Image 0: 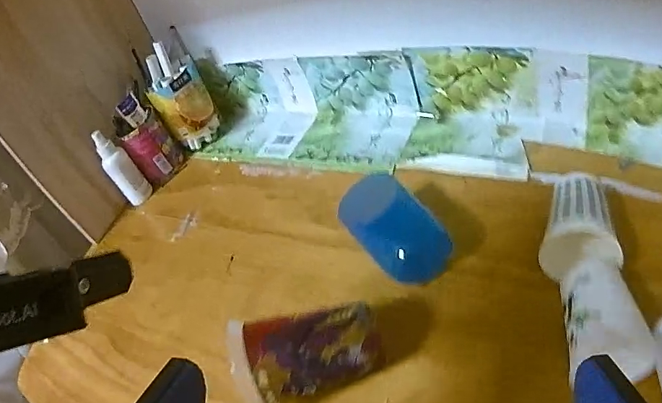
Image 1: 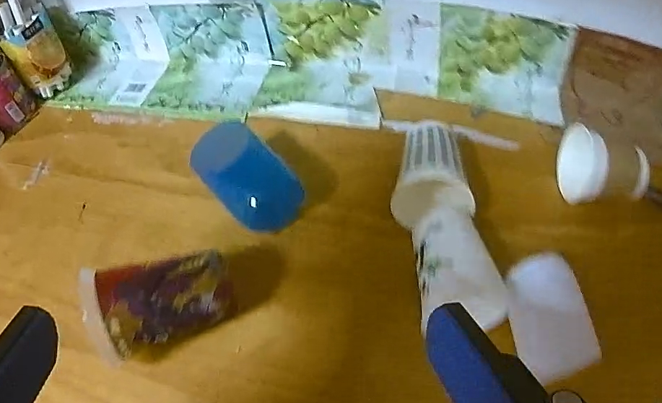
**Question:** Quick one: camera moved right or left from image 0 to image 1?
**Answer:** right

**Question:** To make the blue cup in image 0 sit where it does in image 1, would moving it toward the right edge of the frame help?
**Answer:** no

